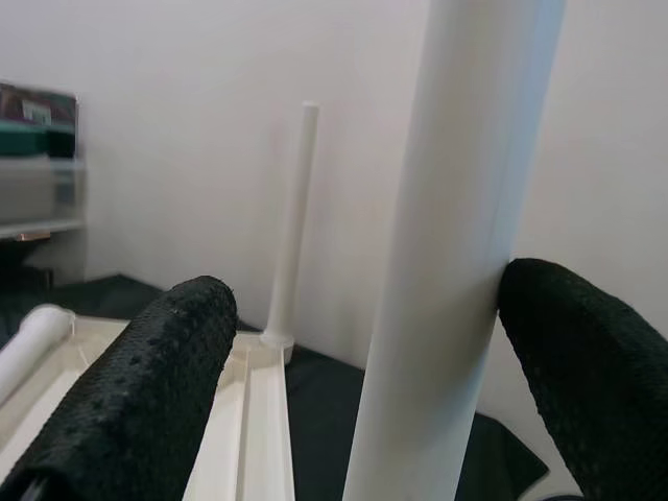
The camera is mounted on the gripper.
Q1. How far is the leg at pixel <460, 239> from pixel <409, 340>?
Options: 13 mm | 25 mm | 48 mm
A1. 25 mm

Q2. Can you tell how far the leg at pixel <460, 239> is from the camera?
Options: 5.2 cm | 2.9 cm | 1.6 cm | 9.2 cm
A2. 9.2 cm

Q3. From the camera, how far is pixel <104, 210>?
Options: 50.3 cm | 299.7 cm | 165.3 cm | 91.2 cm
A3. 91.2 cm

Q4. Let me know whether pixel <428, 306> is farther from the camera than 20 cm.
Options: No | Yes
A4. No

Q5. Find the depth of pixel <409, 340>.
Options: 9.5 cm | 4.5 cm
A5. 9.5 cm

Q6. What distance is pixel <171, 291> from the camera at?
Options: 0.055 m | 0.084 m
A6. 0.084 m

